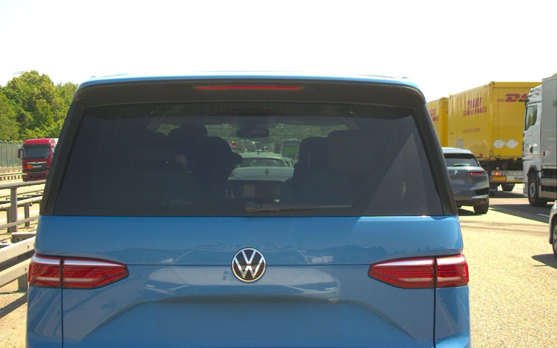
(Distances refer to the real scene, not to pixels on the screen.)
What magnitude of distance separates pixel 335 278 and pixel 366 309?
0.55 ft

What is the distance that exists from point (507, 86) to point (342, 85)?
32.0 metres

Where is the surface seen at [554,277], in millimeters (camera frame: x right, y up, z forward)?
(3466, -1323, 12396)

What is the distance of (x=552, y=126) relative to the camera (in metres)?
27.5

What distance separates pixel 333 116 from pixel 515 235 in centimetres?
1535

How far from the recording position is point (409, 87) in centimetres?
404

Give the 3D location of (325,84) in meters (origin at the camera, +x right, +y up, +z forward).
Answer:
(0.19, 0.33, 3.85)

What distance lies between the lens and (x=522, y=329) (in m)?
8.66

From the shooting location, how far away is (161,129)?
3934mm

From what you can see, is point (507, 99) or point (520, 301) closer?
point (520, 301)

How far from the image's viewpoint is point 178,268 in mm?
3778

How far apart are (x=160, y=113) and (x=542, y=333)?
5.64 metres

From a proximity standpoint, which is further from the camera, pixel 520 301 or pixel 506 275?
pixel 506 275

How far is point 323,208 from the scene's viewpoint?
12.4 feet

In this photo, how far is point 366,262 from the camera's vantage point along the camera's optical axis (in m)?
3.79

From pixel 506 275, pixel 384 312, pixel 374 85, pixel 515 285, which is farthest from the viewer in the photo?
pixel 506 275

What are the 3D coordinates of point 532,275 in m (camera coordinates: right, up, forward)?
(3.26, -1.32, 12.64)

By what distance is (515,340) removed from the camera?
8.25 m

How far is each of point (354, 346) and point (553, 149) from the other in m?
24.9

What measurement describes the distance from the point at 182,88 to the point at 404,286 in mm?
1140

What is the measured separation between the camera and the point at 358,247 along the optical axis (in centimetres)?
381

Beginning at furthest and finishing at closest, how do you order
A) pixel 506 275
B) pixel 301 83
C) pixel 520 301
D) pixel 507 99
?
pixel 507 99, pixel 506 275, pixel 520 301, pixel 301 83

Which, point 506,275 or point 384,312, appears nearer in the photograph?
point 384,312
